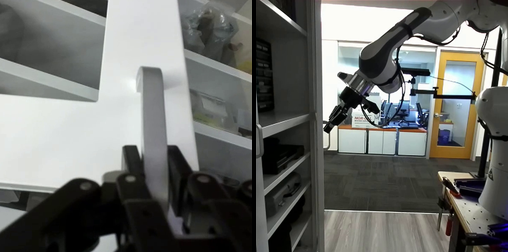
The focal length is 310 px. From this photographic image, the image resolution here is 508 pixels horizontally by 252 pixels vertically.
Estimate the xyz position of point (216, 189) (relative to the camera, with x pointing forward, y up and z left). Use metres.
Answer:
(0.124, -0.025, -0.035)

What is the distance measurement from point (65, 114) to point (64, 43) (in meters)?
0.524

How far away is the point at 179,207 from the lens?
0.144m

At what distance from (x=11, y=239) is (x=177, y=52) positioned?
0.611ft

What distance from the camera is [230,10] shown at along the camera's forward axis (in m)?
0.910

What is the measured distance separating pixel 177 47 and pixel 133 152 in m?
0.116

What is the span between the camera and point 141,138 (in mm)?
163

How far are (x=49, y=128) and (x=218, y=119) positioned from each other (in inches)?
26.22

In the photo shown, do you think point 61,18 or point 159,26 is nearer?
point 159,26

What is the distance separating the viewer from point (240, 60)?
106.1 cm

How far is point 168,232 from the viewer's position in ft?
0.295

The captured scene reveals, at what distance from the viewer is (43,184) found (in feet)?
0.529

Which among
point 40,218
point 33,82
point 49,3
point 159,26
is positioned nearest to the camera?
point 40,218

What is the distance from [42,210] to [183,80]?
0.148 metres

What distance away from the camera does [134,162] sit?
145 millimetres

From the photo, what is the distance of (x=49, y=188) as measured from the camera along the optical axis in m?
0.162

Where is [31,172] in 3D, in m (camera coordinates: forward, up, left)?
(0.164, -0.025, 0.051)

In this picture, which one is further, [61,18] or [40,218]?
[61,18]

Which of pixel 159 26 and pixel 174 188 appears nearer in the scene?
pixel 174 188

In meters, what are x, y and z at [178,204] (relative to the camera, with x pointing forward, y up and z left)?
(0.144, -0.036, -0.024)

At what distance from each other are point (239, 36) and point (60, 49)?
0.587 metres

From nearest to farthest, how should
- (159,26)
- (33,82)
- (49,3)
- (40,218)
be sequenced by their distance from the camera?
1. (40,218)
2. (159,26)
3. (33,82)
4. (49,3)

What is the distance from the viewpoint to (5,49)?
59.7cm
